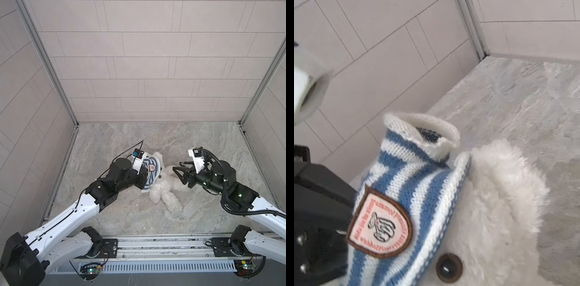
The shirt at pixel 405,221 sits 17.5 centimetres from the camera.
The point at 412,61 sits 80.5 centimetres from the camera.
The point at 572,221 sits 38.4 centimetres from the camera.
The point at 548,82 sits 63.1 centimetres from the camera.
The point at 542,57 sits 71.4 centimetres from the camera.
